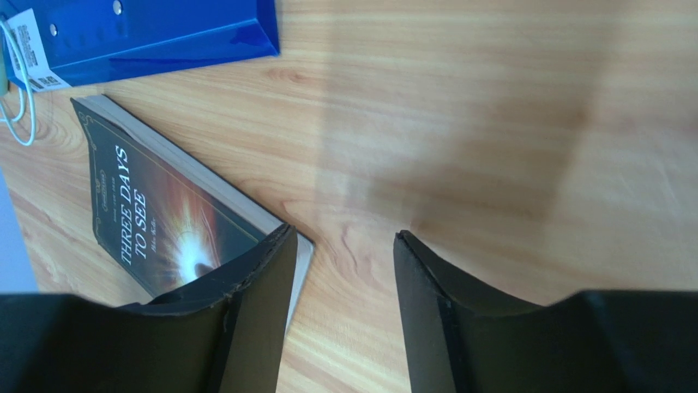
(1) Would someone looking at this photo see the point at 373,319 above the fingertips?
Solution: No.
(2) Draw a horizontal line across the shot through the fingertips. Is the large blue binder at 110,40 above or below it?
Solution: In the shot, the large blue binder at 110,40 is above the fingertips.
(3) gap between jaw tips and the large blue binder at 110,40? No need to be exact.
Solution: I estimate 20cm.
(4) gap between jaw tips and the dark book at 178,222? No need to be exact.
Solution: I estimate 14cm.
